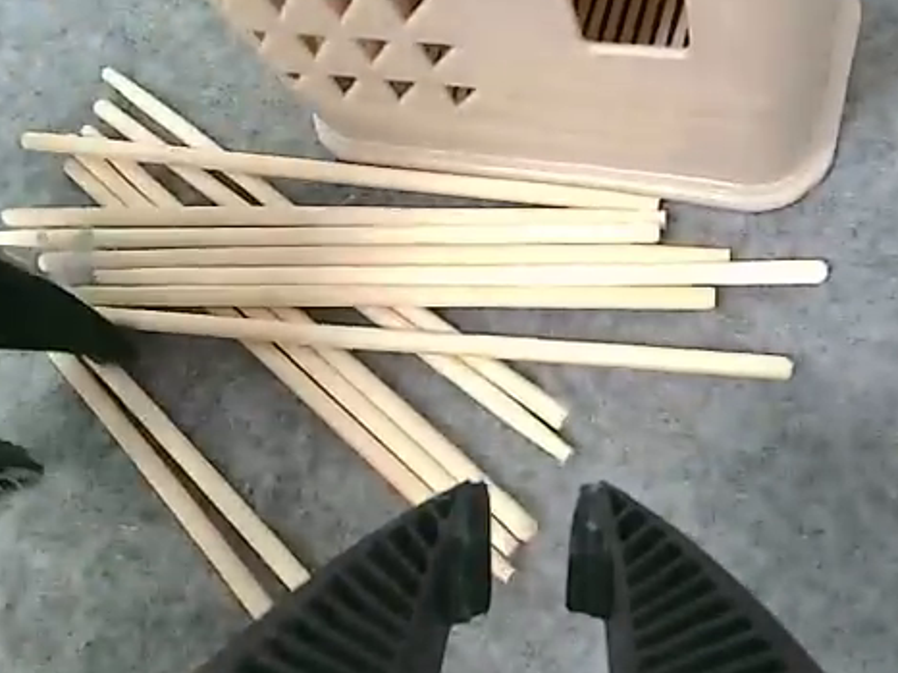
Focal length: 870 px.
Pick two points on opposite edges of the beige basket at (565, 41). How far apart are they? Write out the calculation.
Actual size ≈ 14.8 cm
Edges: (263, 57), (850, 57)
Size in the image = 850 − 263 = 587 px
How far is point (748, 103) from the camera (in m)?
0.183
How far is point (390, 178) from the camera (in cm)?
24.5
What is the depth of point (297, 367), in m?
0.236
